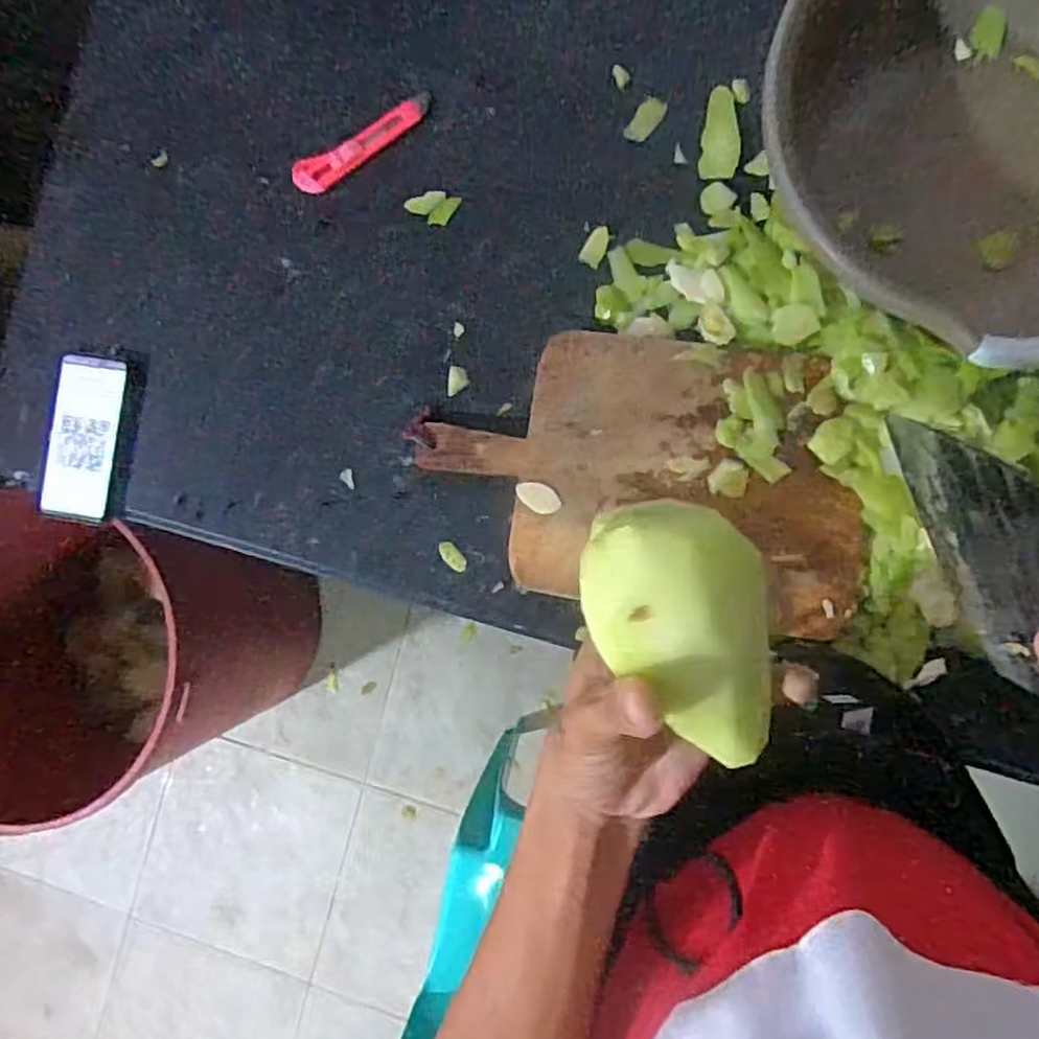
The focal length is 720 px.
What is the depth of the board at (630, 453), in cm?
62.5
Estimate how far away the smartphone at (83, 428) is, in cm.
69.7
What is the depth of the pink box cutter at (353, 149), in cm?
68.8
